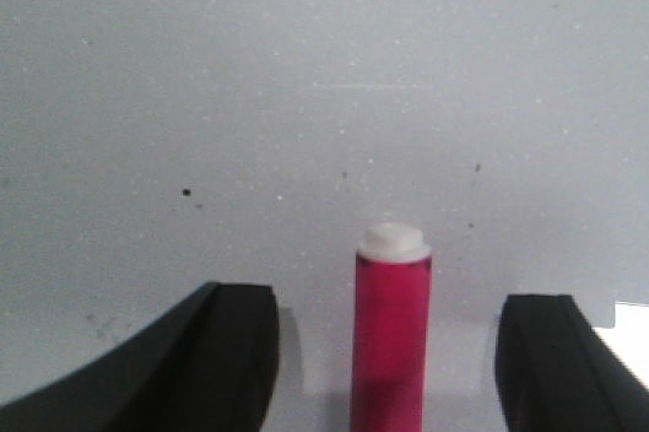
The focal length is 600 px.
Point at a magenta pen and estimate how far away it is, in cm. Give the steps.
Location: (394, 254)
Endpoints: (352, 367), (423, 370)
Size in the image = √((423 - 352)² + (370 - 367)²) = 71 px
Physical size ≈ 1.6 cm
Distance from the camera = focal length × physical size / size in the image = 600 × 1.6 / 71 = 13.5 cm
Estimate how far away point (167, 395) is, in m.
0.083
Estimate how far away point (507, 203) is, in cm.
13.4
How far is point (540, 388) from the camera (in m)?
0.087
